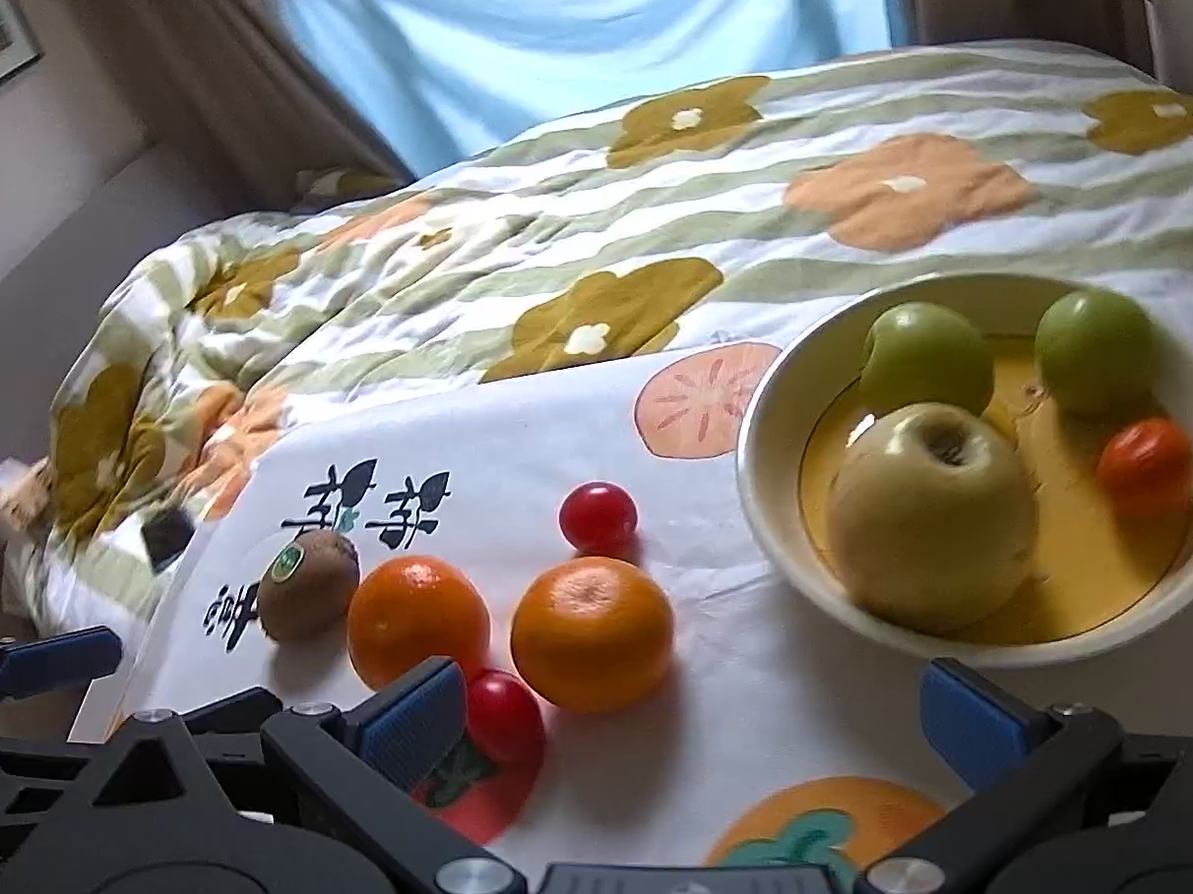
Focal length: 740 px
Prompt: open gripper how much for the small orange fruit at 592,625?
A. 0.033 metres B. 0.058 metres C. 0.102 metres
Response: B

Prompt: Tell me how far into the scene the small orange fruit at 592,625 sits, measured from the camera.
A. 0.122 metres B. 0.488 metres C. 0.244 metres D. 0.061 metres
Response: C

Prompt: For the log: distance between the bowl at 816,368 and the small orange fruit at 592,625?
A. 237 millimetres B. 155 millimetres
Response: B

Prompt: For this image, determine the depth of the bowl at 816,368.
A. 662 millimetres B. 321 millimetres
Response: B

